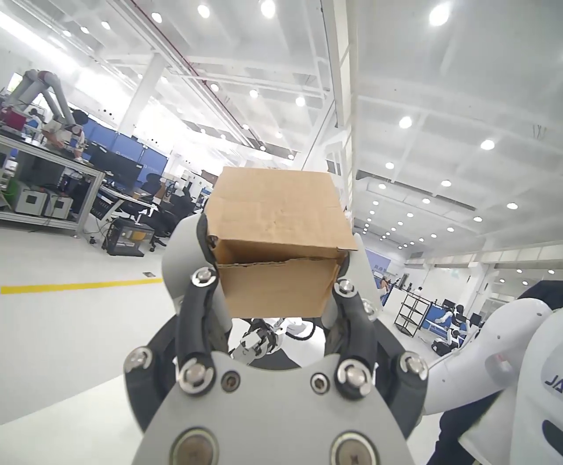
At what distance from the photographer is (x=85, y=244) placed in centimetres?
255.6

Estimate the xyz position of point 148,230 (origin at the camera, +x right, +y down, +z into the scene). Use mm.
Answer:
(-1806, -66, 2947)

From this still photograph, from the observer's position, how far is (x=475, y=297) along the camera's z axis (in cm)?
540.8

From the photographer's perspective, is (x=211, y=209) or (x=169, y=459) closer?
(x=169, y=459)

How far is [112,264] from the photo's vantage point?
240.5cm

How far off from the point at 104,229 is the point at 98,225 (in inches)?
3.43

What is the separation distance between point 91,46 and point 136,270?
6.774m

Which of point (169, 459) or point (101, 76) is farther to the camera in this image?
point (101, 76)

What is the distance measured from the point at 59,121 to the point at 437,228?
9.108 meters

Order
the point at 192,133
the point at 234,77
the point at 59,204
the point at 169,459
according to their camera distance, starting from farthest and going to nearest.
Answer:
the point at 192,133, the point at 234,77, the point at 59,204, the point at 169,459

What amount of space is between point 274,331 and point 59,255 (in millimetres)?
2752

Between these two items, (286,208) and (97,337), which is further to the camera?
(97,337)

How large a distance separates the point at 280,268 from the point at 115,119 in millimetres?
7661

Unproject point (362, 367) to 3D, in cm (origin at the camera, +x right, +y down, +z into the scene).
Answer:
(2.7, 4.0, 6.3)

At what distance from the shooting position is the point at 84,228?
2.793m

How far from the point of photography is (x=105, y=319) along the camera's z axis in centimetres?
157.7

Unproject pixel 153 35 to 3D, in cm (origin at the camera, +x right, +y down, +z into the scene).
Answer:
(-265.5, -437.3, 422.4)

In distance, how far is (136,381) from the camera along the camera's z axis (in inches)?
2.47

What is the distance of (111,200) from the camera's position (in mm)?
2839

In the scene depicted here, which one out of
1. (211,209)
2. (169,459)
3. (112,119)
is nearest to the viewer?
(169,459)

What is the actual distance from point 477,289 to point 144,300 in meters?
7.689

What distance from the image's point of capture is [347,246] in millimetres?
104

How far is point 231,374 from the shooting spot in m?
0.061
